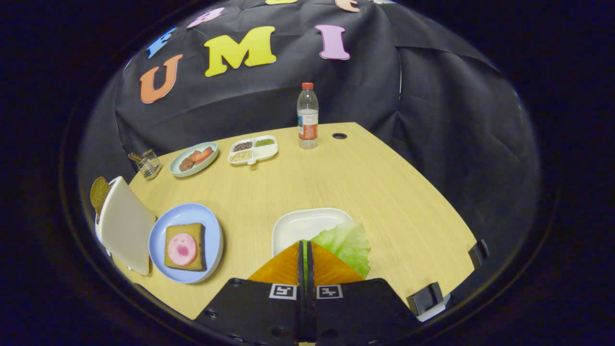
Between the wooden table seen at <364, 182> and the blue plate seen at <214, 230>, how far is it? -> 347 millimeters
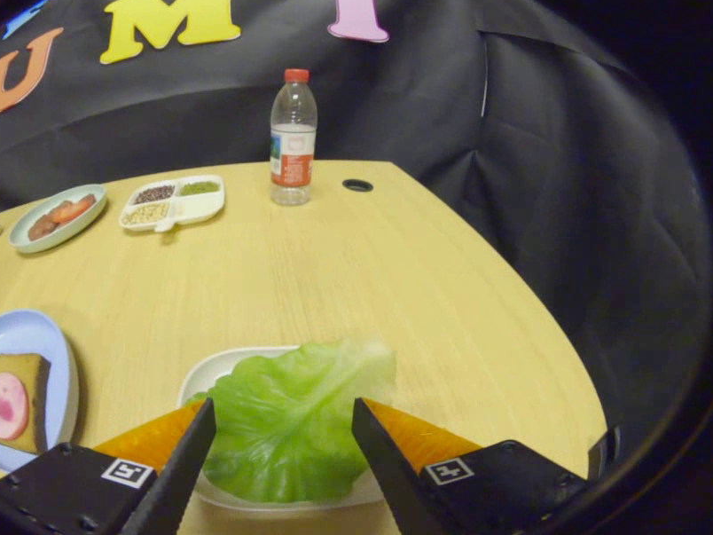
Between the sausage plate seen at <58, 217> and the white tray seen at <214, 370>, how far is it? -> 428 millimeters
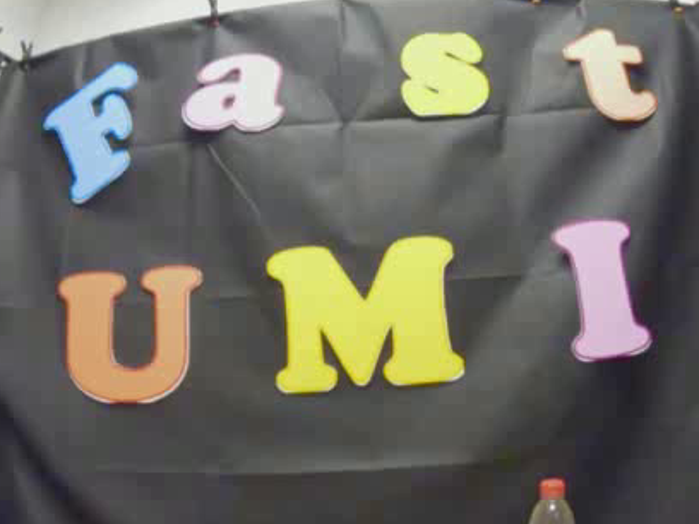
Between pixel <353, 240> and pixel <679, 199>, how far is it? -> 691 millimeters
